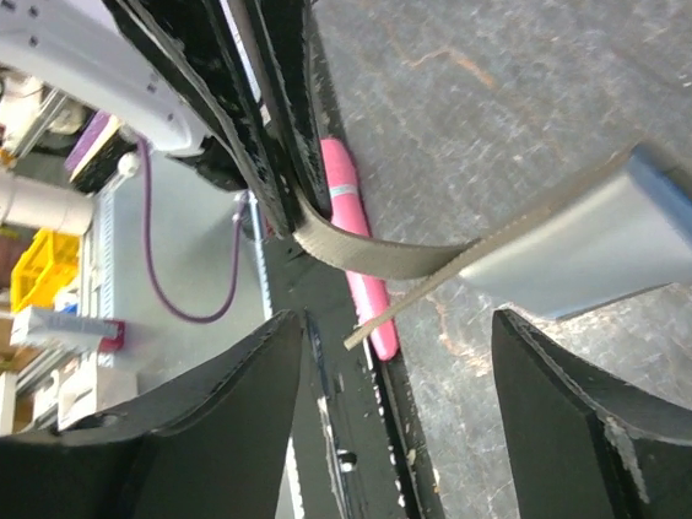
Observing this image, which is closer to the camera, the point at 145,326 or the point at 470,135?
the point at 470,135

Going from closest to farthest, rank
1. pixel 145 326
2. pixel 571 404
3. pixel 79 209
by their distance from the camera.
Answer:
pixel 571 404, pixel 145 326, pixel 79 209

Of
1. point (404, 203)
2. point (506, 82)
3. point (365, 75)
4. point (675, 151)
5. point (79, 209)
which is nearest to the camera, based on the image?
point (675, 151)

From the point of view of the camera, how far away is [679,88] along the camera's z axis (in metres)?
0.35

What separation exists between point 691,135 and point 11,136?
1.49 metres

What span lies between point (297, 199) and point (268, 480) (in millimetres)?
68

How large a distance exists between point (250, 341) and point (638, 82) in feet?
1.23

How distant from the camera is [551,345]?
109 mm

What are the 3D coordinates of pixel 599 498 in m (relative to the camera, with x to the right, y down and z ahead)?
(0.033, 0.031, 0.066)

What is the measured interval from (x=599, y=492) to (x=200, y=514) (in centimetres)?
5.5

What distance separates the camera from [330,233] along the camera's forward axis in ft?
0.48

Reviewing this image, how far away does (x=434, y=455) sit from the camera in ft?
1.37

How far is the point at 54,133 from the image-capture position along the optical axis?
1371 mm

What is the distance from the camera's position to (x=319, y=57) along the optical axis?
65.5 centimetres

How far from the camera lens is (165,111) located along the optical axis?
462mm

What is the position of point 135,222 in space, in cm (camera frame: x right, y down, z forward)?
(-33.1, -5.9, 88.0)

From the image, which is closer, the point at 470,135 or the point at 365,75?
the point at 470,135

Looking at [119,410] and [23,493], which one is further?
[119,410]

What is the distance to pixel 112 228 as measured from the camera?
937 millimetres

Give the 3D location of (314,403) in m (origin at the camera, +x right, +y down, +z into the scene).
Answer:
(-0.028, 0.138, 0.516)

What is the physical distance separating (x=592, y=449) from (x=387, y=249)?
90mm

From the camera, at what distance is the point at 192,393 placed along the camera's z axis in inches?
3.54
